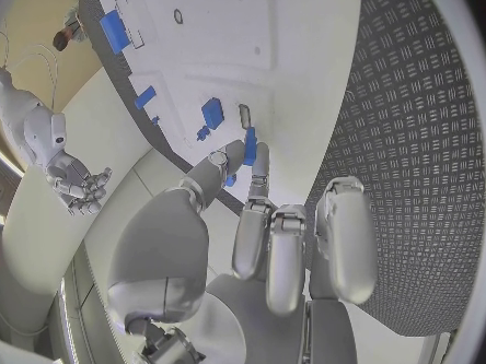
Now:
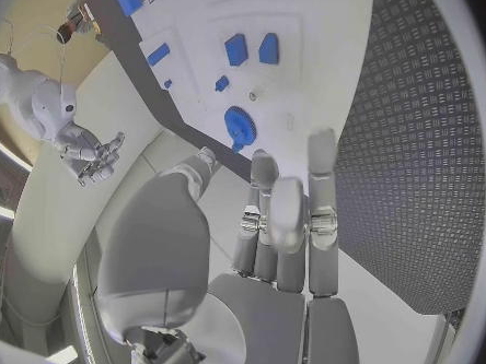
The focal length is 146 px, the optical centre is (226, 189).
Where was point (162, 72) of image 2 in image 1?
[150, 110]
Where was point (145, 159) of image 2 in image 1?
[136, 173]
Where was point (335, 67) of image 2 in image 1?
[302, 138]
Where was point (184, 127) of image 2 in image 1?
[172, 154]
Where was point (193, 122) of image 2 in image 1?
[180, 153]
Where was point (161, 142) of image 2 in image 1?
[152, 158]
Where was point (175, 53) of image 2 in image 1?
[161, 96]
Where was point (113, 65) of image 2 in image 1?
[106, 79]
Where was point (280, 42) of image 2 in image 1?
[251, 113]
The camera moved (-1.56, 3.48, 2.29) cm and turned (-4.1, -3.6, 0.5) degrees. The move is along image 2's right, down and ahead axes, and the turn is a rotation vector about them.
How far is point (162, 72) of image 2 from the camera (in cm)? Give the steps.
In image 1: (150, 110)
Lens distortion: too large to triangulate
Depth by eye: about 25.3 cm
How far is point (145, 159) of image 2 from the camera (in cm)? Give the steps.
In image 1: (136, 173)
Lens distortion: too large to triangulate
Depth by eye: about 136.7 cm
